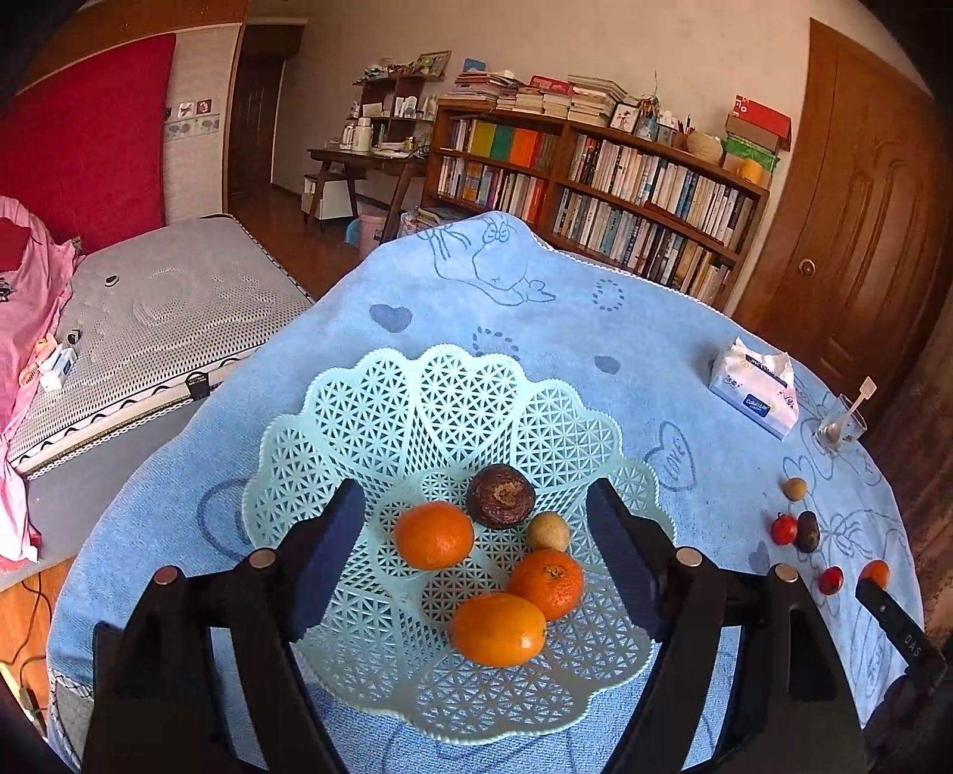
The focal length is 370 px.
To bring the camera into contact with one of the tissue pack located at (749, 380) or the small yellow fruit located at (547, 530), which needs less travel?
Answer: the small yellow fruit
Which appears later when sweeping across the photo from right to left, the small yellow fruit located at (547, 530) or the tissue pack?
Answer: the small yellow fruit
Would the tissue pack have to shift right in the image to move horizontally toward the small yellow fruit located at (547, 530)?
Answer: no
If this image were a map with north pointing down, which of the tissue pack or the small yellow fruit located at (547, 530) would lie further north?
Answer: the small yellow fruit
